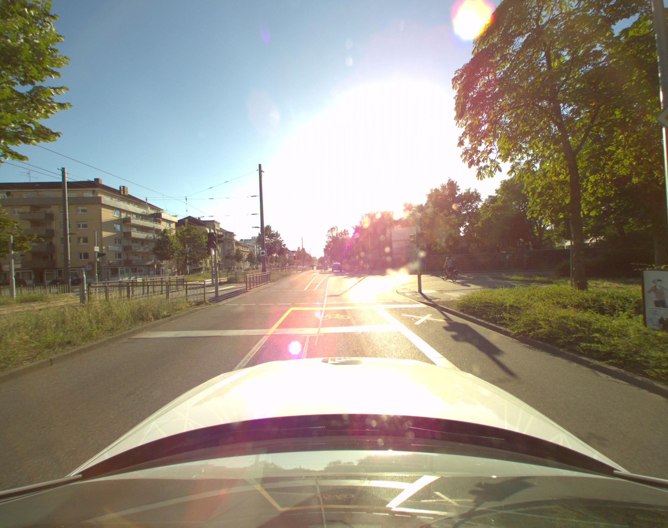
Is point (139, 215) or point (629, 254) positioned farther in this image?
point (139, 215)

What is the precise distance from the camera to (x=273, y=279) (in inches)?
929

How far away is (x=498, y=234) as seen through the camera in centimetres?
3223

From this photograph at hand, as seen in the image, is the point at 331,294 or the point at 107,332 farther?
the point at 331,294

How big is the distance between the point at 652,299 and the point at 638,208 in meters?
15.4

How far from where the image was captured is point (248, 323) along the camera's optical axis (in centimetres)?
664

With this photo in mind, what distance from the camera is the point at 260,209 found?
20790mm

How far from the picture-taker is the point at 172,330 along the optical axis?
6099 mm

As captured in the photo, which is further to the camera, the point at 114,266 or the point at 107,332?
the point at 114,266

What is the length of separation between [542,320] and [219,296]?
39.5ft

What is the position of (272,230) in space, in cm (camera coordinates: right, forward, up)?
(-821, 3083, 391)

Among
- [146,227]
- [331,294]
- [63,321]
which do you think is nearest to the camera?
[63,321]

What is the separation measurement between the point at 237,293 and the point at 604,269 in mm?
22485

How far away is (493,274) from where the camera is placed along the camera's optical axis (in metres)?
24.4

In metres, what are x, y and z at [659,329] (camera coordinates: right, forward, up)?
(4.43, 3.45, -0.92)

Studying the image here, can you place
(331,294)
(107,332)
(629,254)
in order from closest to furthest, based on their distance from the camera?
(107,332), (331,294), (629,254)

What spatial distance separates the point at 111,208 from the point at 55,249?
11072 mm

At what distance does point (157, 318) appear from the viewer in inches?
283

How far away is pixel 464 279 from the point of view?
2122 centimetres

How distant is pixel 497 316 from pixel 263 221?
18527 mm

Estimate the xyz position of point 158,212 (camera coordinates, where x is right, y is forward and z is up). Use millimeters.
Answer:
(-42185, 58646, 11476)

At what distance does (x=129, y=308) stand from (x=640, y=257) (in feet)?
81.4

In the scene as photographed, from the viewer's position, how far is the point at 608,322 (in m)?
3.86
